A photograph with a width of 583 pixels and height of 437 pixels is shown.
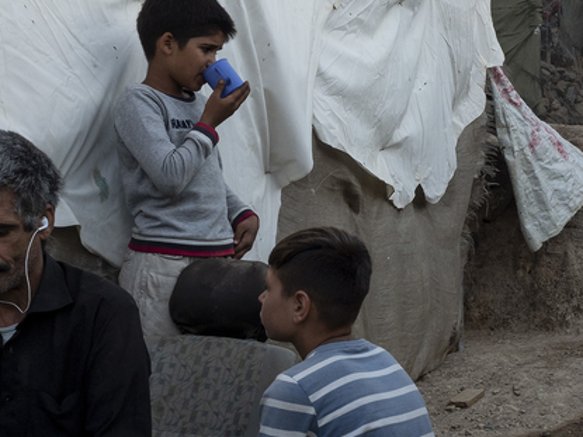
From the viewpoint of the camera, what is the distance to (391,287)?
5366 millimetres

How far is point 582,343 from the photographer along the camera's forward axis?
5.96 m

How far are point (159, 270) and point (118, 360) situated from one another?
1.05 metres

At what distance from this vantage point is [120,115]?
11.1 ft

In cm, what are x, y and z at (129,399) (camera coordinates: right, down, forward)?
(-35, 39, 230)

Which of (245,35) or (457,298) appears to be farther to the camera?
(457,298)

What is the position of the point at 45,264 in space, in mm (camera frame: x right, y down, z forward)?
(-546, 105, 2415)

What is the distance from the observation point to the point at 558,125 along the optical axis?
340 inches

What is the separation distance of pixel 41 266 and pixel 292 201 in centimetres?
232

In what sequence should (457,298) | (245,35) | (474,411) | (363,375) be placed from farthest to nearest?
(457,298), (474,411), (245,35), (363,375)

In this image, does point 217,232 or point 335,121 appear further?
point 335,121

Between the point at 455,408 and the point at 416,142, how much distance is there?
56.1 inches

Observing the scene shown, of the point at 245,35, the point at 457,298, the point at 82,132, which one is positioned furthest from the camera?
the point at 457,298

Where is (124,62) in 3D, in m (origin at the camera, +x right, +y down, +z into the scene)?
(-0.56, -0.53, 3.62)

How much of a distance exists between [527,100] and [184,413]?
6.36m

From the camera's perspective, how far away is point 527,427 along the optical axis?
486 centimetres

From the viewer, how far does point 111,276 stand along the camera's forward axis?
356 centimetres

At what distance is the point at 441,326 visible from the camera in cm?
590

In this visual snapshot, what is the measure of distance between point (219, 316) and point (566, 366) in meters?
3.01

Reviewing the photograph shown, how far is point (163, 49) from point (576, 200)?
154 inches

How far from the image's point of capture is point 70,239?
3437 mm

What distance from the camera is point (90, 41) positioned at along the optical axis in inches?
138

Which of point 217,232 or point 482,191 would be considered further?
point 482,191
